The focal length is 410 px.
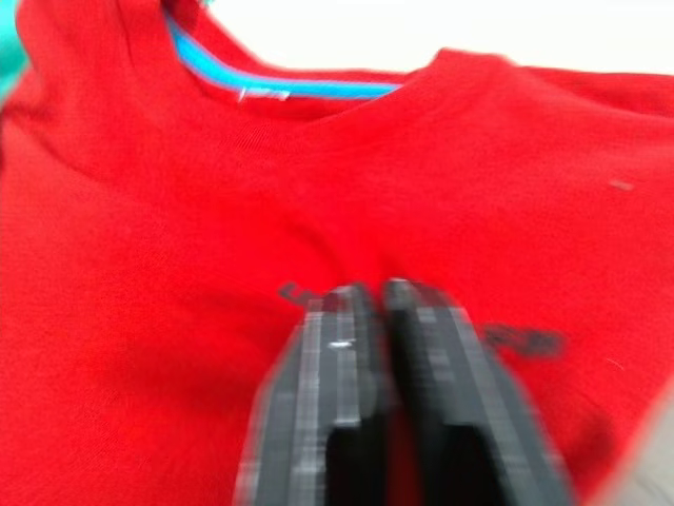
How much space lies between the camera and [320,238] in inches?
4.23

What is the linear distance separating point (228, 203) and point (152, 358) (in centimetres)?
4.6

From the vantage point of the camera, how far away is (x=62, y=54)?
5.62 inches

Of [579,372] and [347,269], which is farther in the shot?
[347,269]

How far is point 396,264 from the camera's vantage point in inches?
3.99

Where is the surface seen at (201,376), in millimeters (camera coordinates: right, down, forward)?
(-32, 29, 96)

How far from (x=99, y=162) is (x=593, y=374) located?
0.476 ft

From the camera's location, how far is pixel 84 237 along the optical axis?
116mm

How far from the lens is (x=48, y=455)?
0.09m

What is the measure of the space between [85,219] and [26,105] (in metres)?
0.06

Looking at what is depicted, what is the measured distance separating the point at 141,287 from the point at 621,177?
128 millimetres

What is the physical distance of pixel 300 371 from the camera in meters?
0.06

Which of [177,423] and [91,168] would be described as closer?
[177,423]

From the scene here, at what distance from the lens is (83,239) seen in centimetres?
11.6

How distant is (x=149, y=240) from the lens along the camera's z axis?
4.47 inches

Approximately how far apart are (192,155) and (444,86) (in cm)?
8.0

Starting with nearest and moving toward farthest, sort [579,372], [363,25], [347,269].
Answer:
[579,372] → [347,269] → [363,25]

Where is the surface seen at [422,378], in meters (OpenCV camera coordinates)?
(0.013, 0.019, 0.061)

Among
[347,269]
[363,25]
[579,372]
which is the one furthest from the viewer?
[363,25]

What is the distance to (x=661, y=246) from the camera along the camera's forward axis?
0.10m

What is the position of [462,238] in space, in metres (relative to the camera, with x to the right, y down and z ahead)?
(0.031, -0.003, 0.101)

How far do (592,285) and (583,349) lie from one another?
1.7 centimetres

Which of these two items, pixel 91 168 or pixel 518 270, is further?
pixel 91 168
